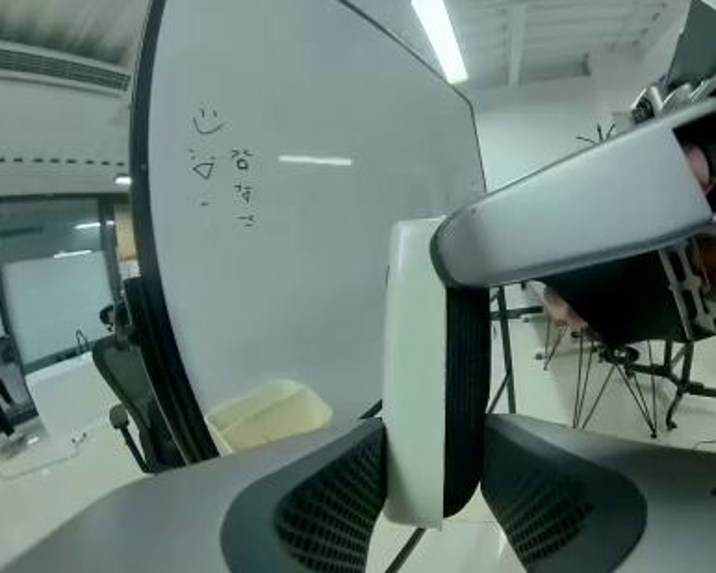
<question>I'd like the distance from the camera to point [433, 327]. (in inches) No need to be exact. Just the number.</question>
<answer>4</answer>
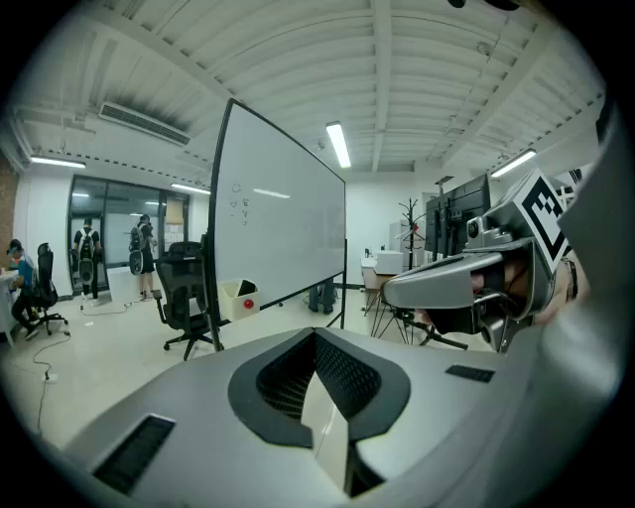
<question>I'd like the distance from the camera to point [275, 126]. (in inches) No need to be exact. Just the number.</question>
<answer>24</answer>
